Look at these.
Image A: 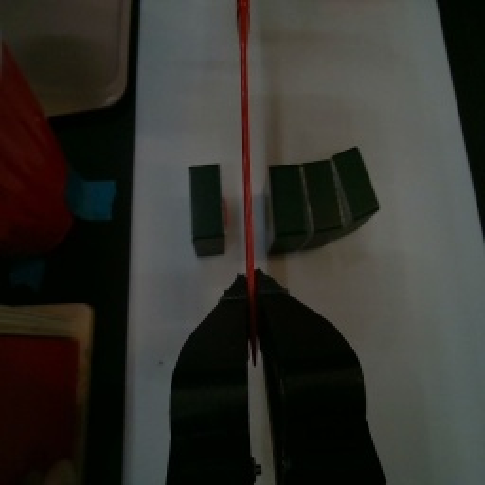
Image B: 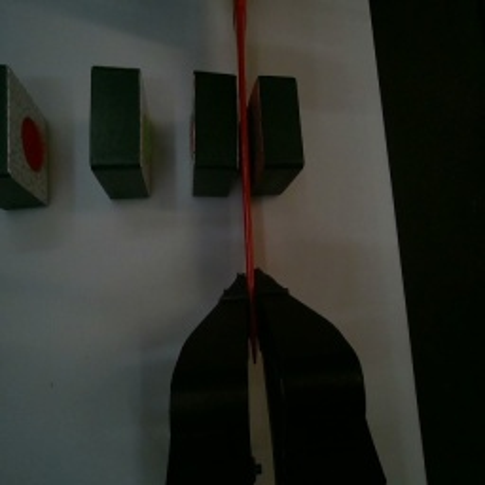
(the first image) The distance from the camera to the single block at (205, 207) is seventeen centimetres.
